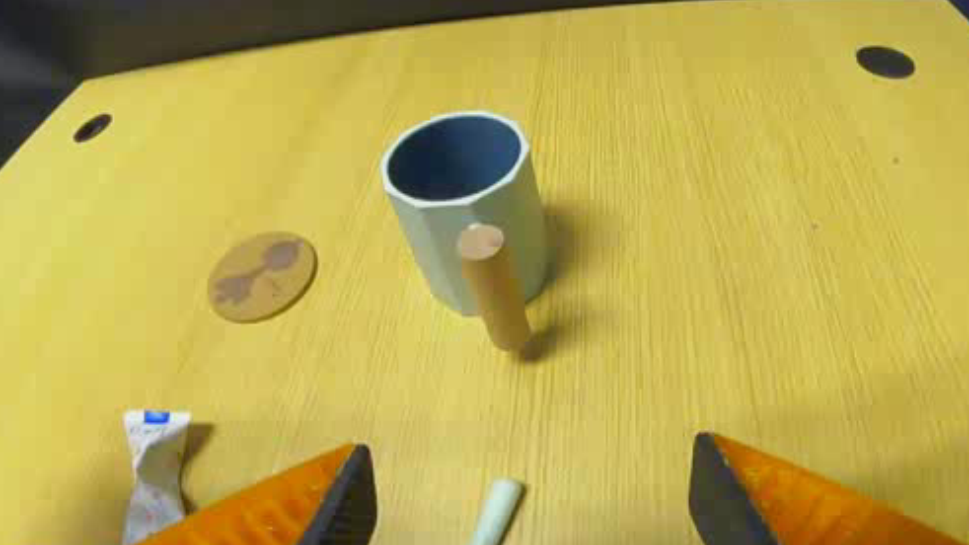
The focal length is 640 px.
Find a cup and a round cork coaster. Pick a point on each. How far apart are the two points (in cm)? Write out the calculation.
Cup: pixel (458, 160), depth ~ 36.9 cm
Round cork coaster: pixel (265, 269), depth ~ 41.1 cm
Difference across the image ~ 16.3 cm
Depth difference = 41.1 - 36.9 = 4.2 cm
Distance = sqrt(difference across the image**2 + depth difference**2) = sqrt(16.3**2 + 4.2**2) = 16.8 cm
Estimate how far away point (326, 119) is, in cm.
54.9
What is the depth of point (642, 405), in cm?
29.1
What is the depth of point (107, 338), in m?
0.381
